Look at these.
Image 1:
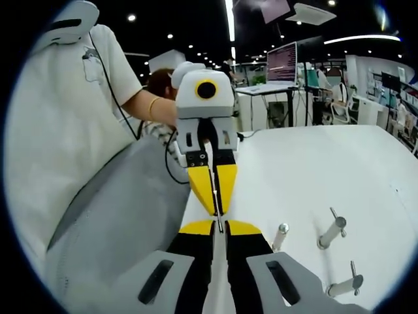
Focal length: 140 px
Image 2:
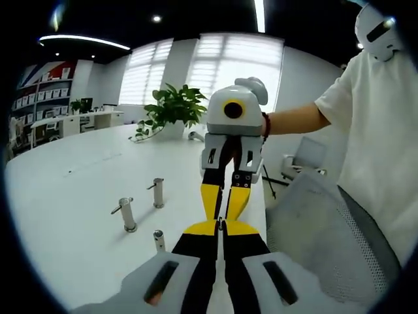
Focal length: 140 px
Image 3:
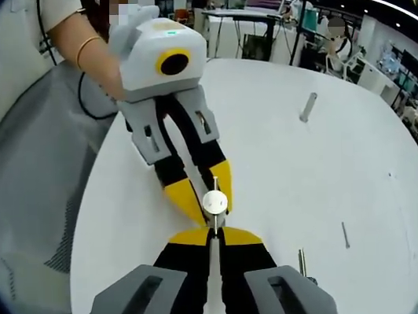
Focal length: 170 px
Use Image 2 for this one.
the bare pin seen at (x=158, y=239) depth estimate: 6 in
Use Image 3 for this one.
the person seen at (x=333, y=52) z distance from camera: 49 in
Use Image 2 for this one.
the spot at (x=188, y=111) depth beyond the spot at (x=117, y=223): 24 in
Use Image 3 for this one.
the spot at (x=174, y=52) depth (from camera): 4 in
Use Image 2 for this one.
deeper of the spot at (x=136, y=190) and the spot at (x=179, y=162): the spot at (x=179, y=162)
